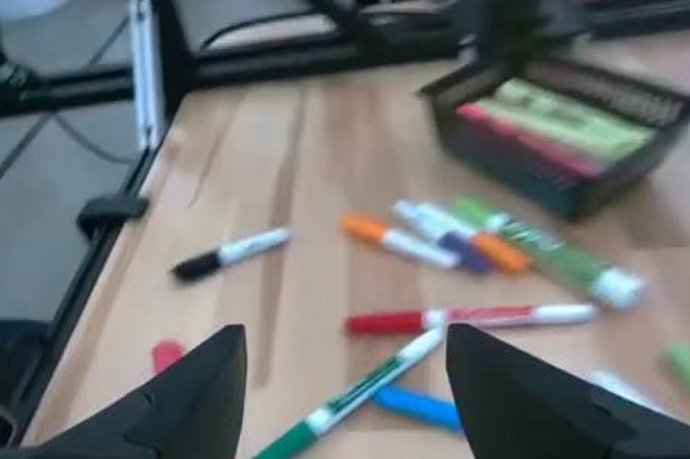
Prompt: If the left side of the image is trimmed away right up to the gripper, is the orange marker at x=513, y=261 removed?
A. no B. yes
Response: A

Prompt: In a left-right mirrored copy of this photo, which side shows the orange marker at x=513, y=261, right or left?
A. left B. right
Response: A

